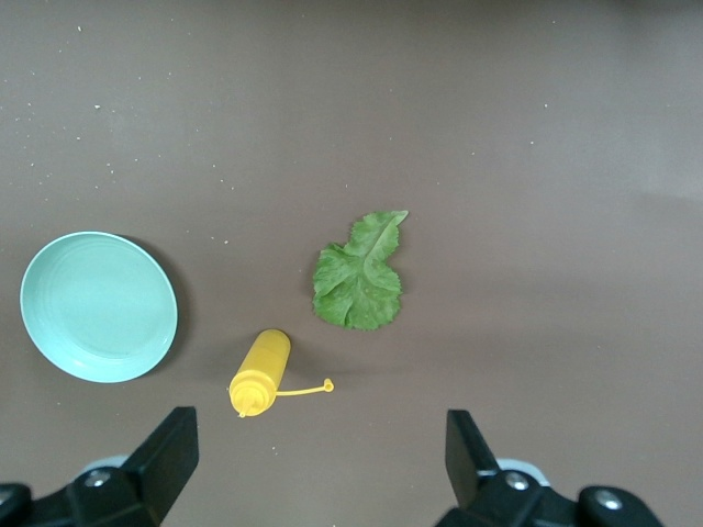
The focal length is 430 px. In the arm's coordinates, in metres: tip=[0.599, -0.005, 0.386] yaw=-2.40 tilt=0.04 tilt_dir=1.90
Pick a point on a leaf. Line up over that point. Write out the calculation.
Leaf: pixel (357, 288)
Going straight down, the gripper lands at: (347, 268)
Offset right in the picture ≈ 0.012 m
Offset up in the picture ≈ -0.026 m
Picture right, in the arm's axes = (cos(yaw), sin(yaw)) = (cos(-2.40), sin(-2.40)) = (-0.737, -0.675)
Picture up, in the arm's axes = (-sin(yaw), cos(yaw)) = (0.675, -0.737)
Move = offset right × picture right + offset up × picture up = 0.012 × (-0.737, -0.675) + (-0.026) × (0.675, -0.737) = (-0.026, 0.011) m
Goal = tip + move = (0.599, -0.005) + (-0.026, 0.011) = (0.573, 0.006) m
Distance to move = √((-0.026)² + 0.011²) = 0.028 m
Already lined up (within 0.02 m)? 0.028 ≥ 0.02, so no
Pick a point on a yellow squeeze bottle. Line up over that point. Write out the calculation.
Yellow squeeze bottle: pixel (255, 384)
Going straight down, the gripper lands at: (347, 268)
Offset right in the picture ≈ -0.090 m
Offset up in the picture ≈ -0.095 m
Picture right, in the arm's axes = (cos(yaw), sin(yaw)) = (cos(-2.40), sin(-2.40)) = (-0.737, -0.675)
Picture up, in the arm's axes = (-sin(yaw), cos(yaw)) = (0.675, -0.737)
Move = offset right × picture right + offset up × picture up = -0.090 × (-0.737, -0.675) + (-0.095) × (0.675, -0.737) = (0.002, 0.131) m
Goal = tip + move = (0.599, -0.005) + (0.002, 0.131) = (0.601, 0.126) m
Distance to move = √(0.002² + 0.131²) = 0.131 m
Already lined up (within 0.02 m)? 0.131 ≥ 0.02, so no
